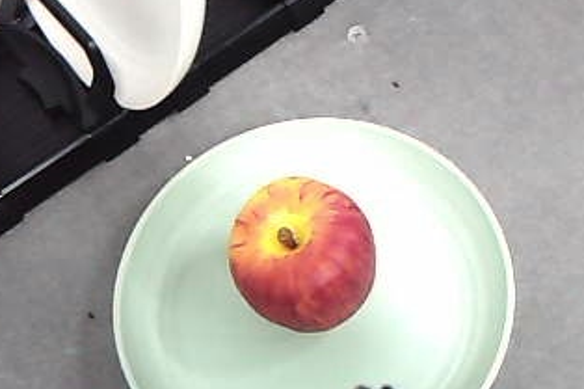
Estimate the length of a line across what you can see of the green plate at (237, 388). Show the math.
Actual size ≈ 19.9 cm
Endpoints: (117, 342), (505, 244)
Size in the image = √((505 − 117)² + (342 − 244)²) = 400 px
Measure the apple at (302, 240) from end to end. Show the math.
Actual size ≈ 7.2 cm
Endpoints: (302, 177), (302, 330)
Size in the image = 330 − 177 = 153 px
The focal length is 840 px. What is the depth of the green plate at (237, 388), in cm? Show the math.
Distance = focal length × actual size / size in the image = 840 × 19.9 / 400 = 41.8 cm
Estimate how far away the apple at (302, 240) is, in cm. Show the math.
Distance = focal length × actual size / size in the image = 840 × 7.2 / 153 = 39.5 cm
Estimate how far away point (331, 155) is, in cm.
46.7
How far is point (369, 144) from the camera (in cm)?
46.4
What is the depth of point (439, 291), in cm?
43.8
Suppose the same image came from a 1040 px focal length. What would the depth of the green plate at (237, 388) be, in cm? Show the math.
Distance = focal length × actual size / size in the image = 1040 × 19.9 / 400 = 51.7 cm
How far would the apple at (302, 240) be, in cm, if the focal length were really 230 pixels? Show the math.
Distance = focal length × actual size / size in the image = 230 × 7.2 / 153 = 10.8 cm
